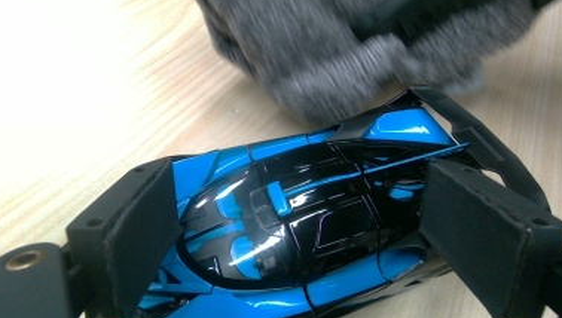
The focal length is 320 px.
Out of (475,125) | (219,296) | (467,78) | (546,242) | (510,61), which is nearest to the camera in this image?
(546,242)

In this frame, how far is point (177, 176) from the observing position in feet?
0.344

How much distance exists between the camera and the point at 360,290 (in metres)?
0.092

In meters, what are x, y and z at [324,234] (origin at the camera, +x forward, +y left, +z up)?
(0.093, -0.012, -0.021)

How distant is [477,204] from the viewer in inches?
2.74

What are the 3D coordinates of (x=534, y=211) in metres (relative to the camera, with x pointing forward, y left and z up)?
(0.064, -0.049, -0.010)

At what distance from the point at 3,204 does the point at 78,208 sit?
2.9 cm

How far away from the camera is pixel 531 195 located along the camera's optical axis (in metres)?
0.095

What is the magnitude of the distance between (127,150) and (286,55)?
83 mm

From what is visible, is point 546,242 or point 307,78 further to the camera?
point 307,78

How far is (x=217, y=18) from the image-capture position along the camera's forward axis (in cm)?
13.9

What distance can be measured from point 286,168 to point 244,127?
0.062 m

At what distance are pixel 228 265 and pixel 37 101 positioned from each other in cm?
13.9

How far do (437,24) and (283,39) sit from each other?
0.220 ft

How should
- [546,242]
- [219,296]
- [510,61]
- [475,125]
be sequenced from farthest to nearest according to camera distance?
[510,61]
[475,125]
[219,296]
[546,242]

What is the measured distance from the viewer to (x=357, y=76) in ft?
0.443

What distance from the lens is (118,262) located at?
6.0cm

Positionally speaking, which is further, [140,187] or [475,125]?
[475,125]

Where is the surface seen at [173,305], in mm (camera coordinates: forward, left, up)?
(86, 29, -40)

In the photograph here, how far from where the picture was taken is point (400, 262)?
9.8 centimetres

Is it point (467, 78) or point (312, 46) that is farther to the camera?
point (467, 78)

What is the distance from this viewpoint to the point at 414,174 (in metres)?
0.111

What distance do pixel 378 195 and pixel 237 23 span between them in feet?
0.288
